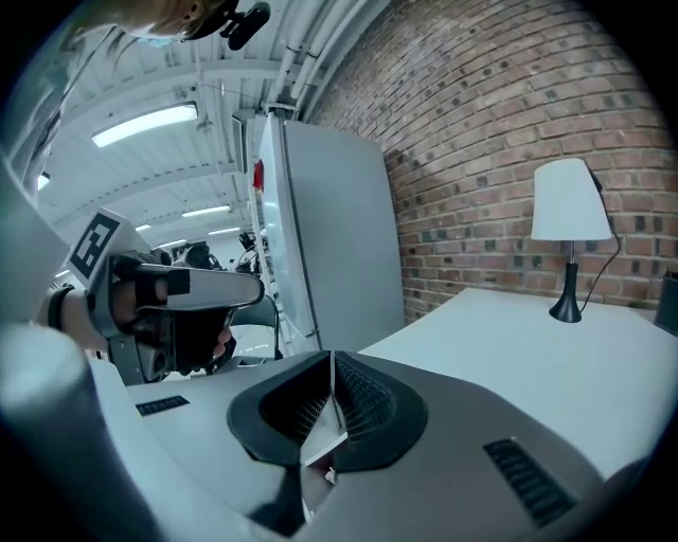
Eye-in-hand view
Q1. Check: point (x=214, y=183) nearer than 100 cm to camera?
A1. no

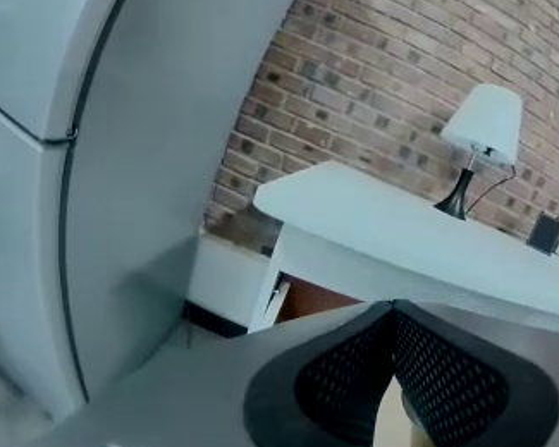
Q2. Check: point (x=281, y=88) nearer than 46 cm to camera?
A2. no

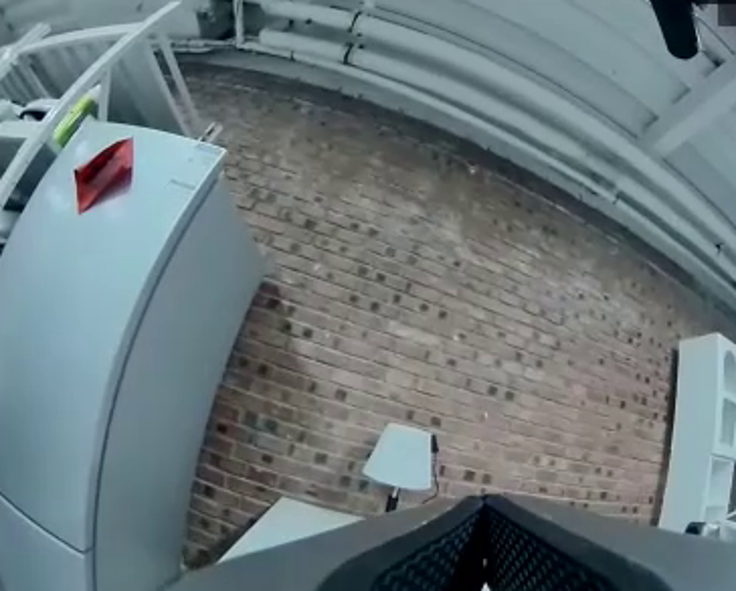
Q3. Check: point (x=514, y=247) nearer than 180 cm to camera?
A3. yes

